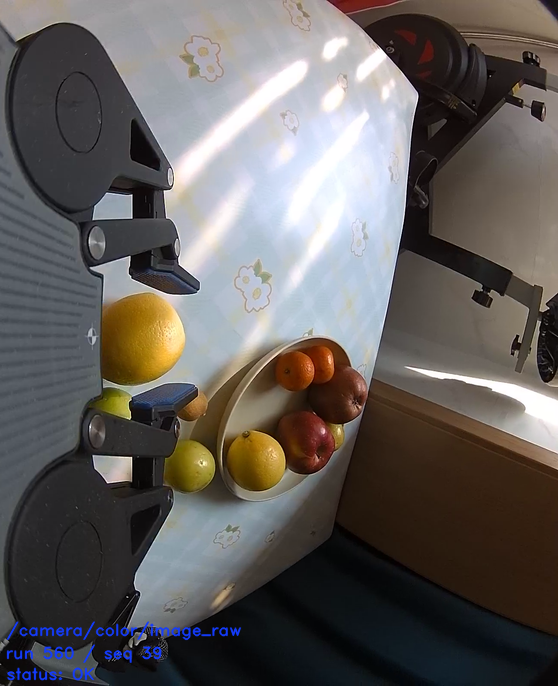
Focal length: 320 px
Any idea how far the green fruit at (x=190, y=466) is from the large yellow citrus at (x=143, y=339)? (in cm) Around 11.9 centimeters
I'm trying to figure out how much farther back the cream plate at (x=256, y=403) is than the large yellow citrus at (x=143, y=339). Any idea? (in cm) Around 14.9 centimeters
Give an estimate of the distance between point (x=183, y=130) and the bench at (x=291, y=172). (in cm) Around 11.1 centimeters
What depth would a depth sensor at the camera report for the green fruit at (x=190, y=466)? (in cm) Around 23.1 centimeters
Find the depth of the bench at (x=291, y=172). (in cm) Around 26.6 centimeters
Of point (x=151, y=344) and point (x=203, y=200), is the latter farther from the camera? Yes
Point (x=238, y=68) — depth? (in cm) Around 19.6 centimeters
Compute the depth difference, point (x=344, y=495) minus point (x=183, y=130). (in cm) Around 37.7 centimeters
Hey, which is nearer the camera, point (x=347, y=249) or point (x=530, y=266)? Point (x=347, y=249)
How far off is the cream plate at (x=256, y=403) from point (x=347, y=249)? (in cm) Around 19.8 centimeters
